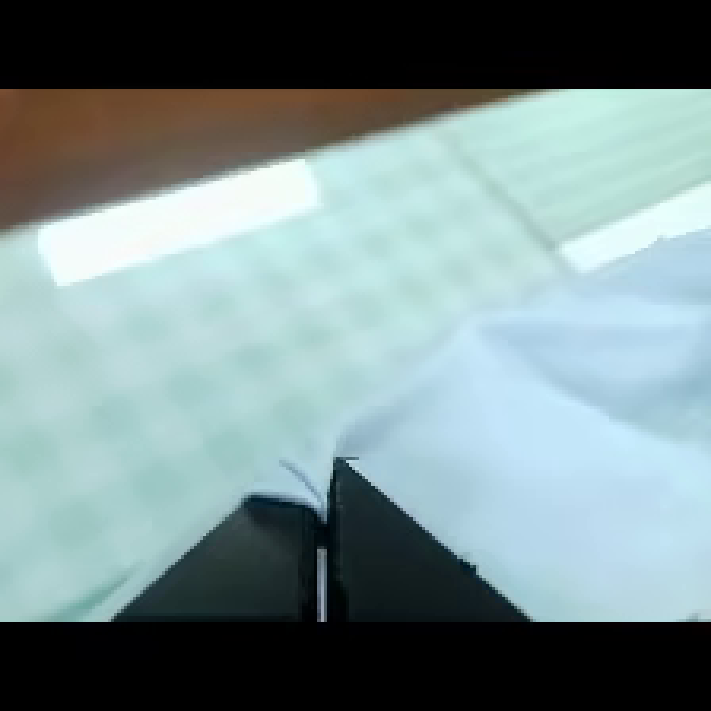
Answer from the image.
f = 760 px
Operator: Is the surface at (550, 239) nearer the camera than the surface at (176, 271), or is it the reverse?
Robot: the surface at (176, 271)
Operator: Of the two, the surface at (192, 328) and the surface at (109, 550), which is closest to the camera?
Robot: the surface at (109, 550)
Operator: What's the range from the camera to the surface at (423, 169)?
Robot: approx. 103.1 cm
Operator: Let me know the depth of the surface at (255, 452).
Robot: approx. 71.3 cm
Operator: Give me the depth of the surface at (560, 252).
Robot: approx. 103.1 cm
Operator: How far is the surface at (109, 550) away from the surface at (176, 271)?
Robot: approx. 30.7 cm
